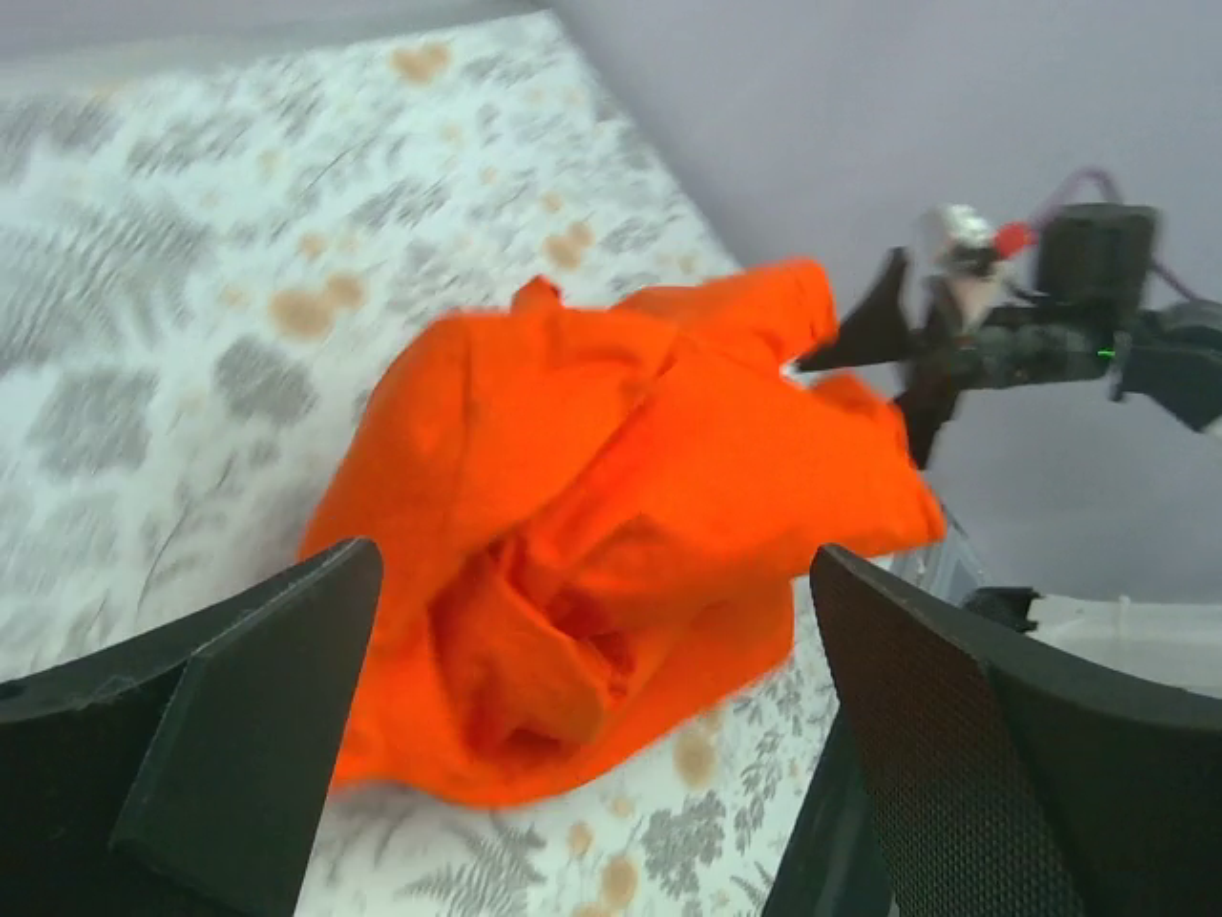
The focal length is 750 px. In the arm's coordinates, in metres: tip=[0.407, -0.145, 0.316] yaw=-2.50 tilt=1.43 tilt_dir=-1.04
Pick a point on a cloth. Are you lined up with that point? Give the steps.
Cloth: at (587, 587)
Going straight down, the gripper lands at: (206, 745)
Gap right in the image ≈ 0.097 m
Gap up in the image ≈ 0.053 m
Image right, in the arm's axes = (cos(yaw), sin(yaw)) = (cos(-2.50), sin(-2.50)) = (-0.801, -0.598)
Image up, in the arm's axes = (-sin(yaw), cos(yaw)) = (0.598, -0.801)
Move = gap right * image right + gap up * image up = 0.097 * (-0.801, -0.598) + 0.053 * (0.598, -0.801) = (-0.046, -0.100) m
New position = tip + move = (0.407, -0.145) + (-0.046, -0.100) = (0.361, -0.245) m
Length of the move = sqrt((-0.046)^2 + (-0.100)^2) = 0.110 m
Lined up (within 0.02 m)? 0.110 >= 0.02, so no
